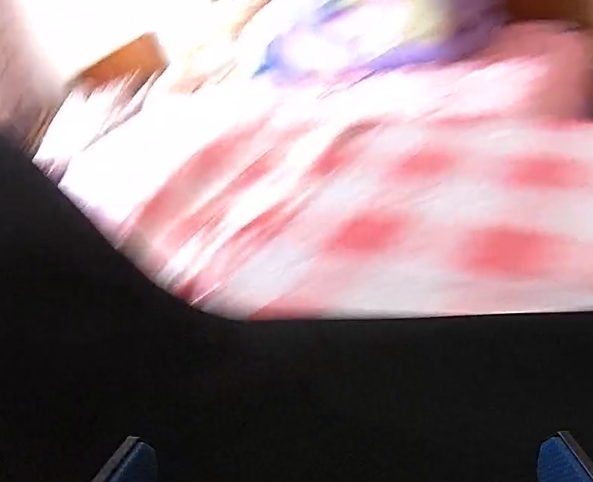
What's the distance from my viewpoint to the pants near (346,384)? 22.1 cm
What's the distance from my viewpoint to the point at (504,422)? 17.4 cm
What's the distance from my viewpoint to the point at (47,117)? 370.8 cm
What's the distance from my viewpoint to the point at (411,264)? 31.0 cm
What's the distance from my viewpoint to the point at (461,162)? 40.1 cm
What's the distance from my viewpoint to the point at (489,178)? 36.3 cm
